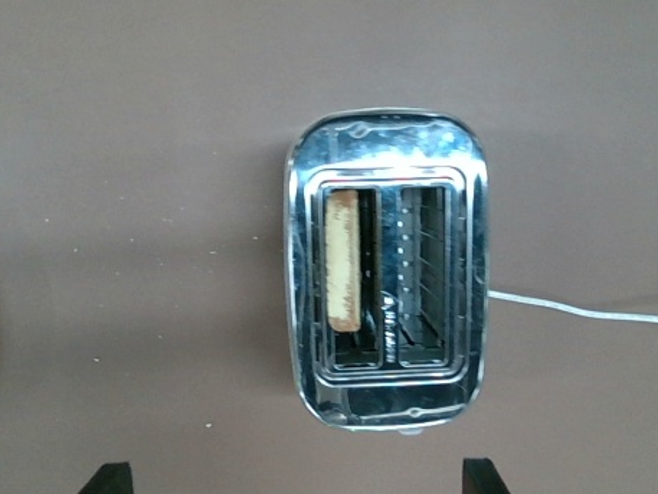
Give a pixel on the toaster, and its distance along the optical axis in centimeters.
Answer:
(388, 157), 40.9 centimeters

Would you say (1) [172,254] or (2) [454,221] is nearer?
(2) [454,221]

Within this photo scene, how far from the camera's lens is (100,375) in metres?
0.605

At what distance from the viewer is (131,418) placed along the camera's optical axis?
61.2 centimetres

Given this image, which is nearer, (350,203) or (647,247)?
(350,203)

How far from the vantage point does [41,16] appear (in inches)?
22.13

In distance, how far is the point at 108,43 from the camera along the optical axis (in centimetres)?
56.7

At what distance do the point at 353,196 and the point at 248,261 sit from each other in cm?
21.2

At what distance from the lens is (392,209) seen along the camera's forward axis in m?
0.416

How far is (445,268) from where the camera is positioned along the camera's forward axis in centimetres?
42.5

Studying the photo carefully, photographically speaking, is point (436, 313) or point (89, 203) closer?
point (436, 313)

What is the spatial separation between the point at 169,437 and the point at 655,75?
2.156 feet

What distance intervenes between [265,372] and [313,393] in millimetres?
190

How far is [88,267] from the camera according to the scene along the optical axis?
59.1 centimetres

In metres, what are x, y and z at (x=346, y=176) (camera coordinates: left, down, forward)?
(-0.013, -0.051, 0.410)

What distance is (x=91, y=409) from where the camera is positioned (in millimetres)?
609

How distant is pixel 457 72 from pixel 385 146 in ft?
0.733

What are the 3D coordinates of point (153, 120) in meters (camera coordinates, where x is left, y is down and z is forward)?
(0.180, -0.129, 0.576)
